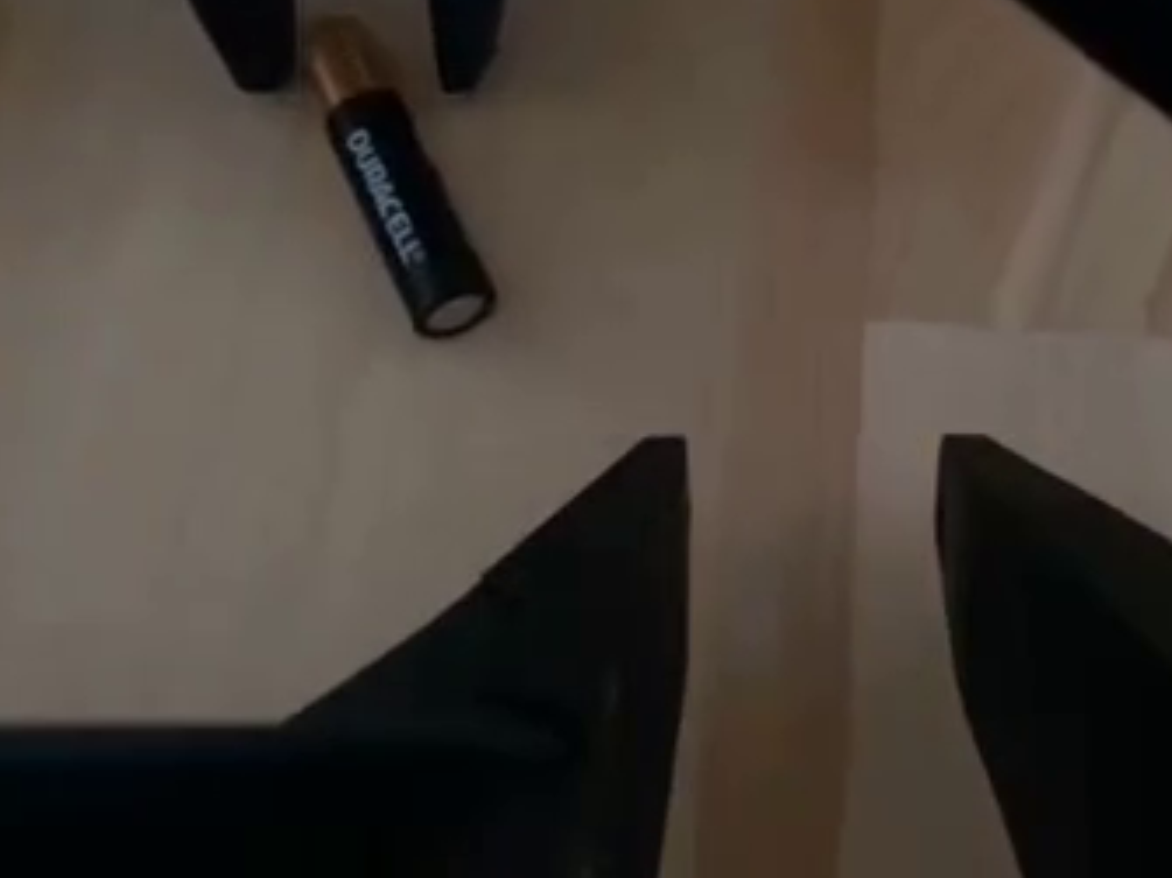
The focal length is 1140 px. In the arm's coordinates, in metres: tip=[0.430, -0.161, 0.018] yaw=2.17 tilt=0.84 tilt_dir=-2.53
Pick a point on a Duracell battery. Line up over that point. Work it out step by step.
Duracell battery: at (439, 278)
Where the gripper would land: (798, 520)
Gap right in the picture ≈ -0.040 m
Gap up in the picture ≈ 0.027 m
Picture right, in the arm's axes = (cos(yaw), sin(yaw)) = (cos(2.17), sin(2.17)) = (-0.564, 0.826)
Picture up, in the arm's axes = (-sin(yaw), cos(yaw)) = (-0.826, -0.564)
Move = gap right × picture right + gap up × picture up = -0.040 × (-0.564, 0.826) + 0.027 × (-0.826, -0.564) = (0.000, -0.048) m
Goal = tip + move = (0.430, -0.161) + (0.000, -0.048) = (0.430, -0.209) m
Length of the move = √(0.000² + (-0.048)²) = 0.048 m
Lined up already (within 0.02 m)? 0.048 ≥ 0.02, so no
